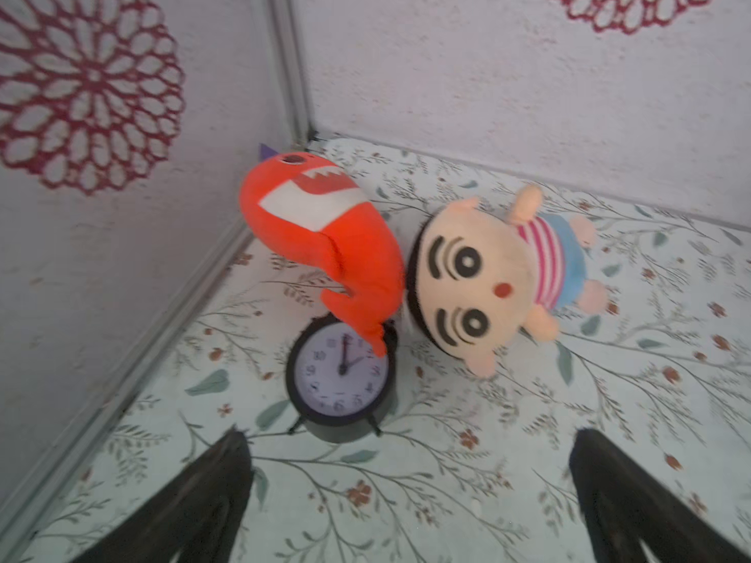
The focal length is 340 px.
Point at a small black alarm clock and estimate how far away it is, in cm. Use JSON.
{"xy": [339, 375], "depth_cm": 25.5}
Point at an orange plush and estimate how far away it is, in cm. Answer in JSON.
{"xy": [321, 242], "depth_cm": 28.3}
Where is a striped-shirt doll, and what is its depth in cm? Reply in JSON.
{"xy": [485, 273], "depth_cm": 24.7}
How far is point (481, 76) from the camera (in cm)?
43.7
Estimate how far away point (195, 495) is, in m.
0.071
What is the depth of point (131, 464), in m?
0.247
